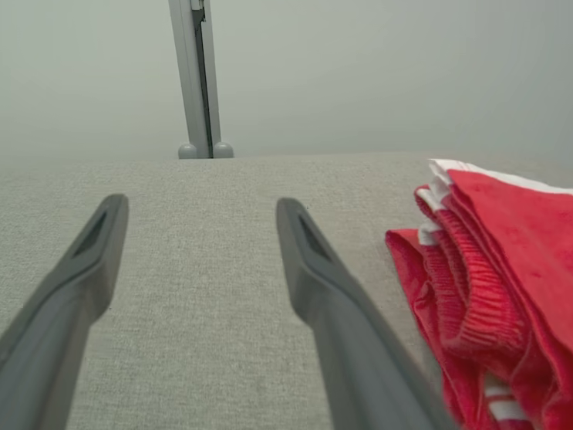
**Question:** Which is more close to camera, the spot at (x=139, y=378) or the spot at (x=409, y=81)?
**Answer:** The spot at (x=139, y=378)

**Question:** Which is more close to camera, the wall post at (x=193, y=29) or the spot at (x=89, y=279)?
**Answer:** The spot at (x=89, y=279)

**Question:** Which is more close to camera, the spot at (x=236, y=62) or the spot at (x=565, y=378)?
**Answer:** The spot at (x=565, y=378)

**Question:** how far away is the wall post at (x=193, y=29) from the spot at (x=295, y=87)
**Answer:** 206 millimeters

**Question:** Please estimate how far the spot at (x=139, y=378) lies from the spot at (x=89, y=279).
**Answer:** 168 millimeters

